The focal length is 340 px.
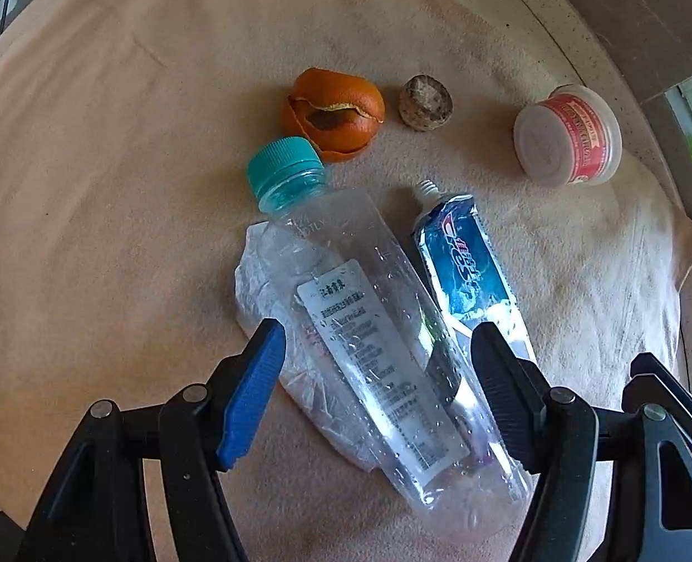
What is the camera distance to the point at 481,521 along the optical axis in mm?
158

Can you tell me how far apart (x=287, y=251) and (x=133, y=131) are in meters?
0.102

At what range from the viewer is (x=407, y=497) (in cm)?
15.1

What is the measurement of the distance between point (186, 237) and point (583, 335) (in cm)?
24.5

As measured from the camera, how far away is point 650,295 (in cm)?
22.2

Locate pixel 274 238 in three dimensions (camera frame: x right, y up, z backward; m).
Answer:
(-0.033, 0.019, -0.155)

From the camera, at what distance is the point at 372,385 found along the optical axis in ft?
0.497

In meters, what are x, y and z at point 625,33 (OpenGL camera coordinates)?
(0.283, 0.245, -0.191)

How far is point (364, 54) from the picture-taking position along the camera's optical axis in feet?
0.574

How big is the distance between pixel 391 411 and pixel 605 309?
18.1cm

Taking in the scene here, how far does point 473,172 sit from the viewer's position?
188 millimetres

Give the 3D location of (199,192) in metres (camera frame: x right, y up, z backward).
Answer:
(-0.069, 0.039, -0.146)

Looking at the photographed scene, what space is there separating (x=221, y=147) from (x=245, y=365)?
11.0 centimetres

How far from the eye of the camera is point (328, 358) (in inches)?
5.94

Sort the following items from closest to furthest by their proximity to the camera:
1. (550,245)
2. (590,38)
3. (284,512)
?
1. (284,512)
2. (550,245)
3. (590,38)

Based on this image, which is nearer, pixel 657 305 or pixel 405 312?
pixel 405 312

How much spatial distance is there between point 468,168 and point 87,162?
0.213 meters

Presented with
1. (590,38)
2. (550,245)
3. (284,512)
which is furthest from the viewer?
(590,38)

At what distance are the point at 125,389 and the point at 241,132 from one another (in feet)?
0.446

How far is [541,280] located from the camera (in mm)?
195

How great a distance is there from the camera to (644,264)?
0.730 ft

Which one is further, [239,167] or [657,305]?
[657,305]

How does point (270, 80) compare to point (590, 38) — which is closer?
point (270, 80)
